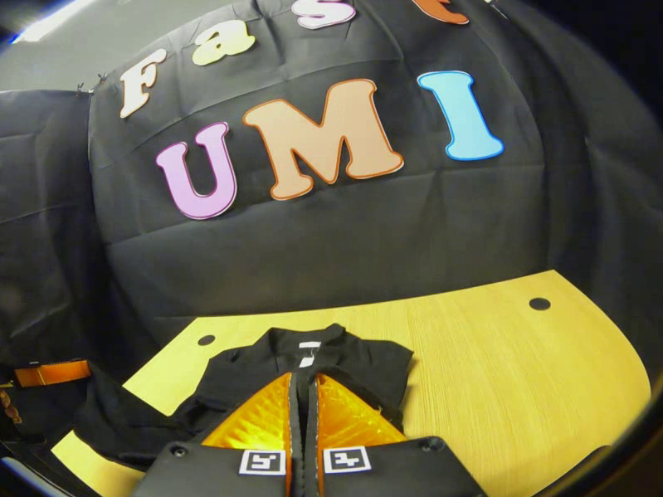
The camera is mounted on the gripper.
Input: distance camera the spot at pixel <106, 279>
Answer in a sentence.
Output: Along the camera's viewing axis, the spot at pixel <106, 279> is 88.3 cm out.
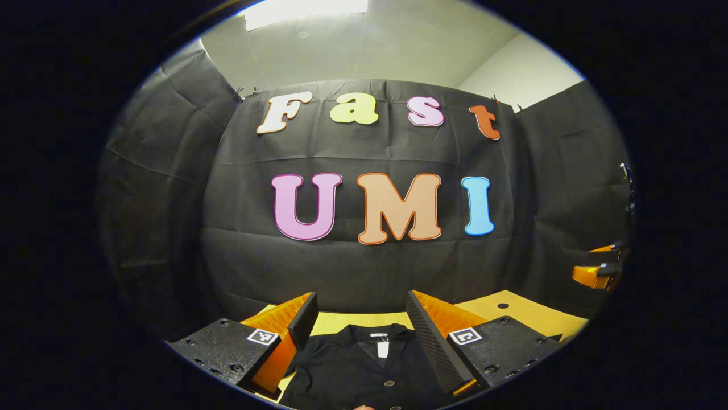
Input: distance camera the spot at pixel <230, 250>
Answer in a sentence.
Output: Along the camera's viewing axis, the spot at pixel <230, 250> is 62.8 cm out.
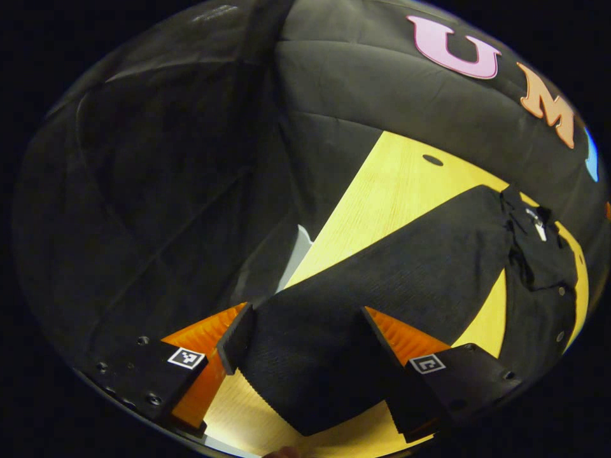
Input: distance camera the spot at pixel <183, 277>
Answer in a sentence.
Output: Along the camera's viewing axis, the spot at pixel <183, 277> is 46.3 cm out.
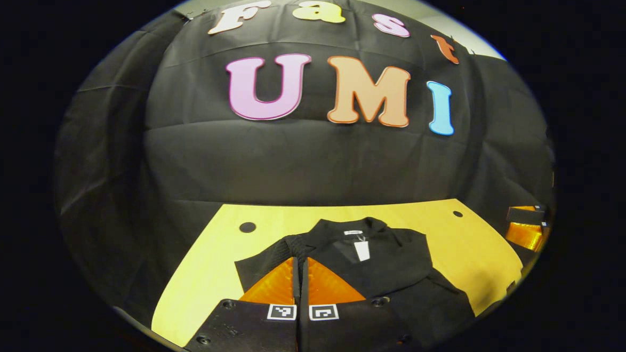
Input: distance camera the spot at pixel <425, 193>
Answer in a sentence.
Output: Along the camera's viewing axis, the spot at pixel <425, 193> is 66.1 cm out.
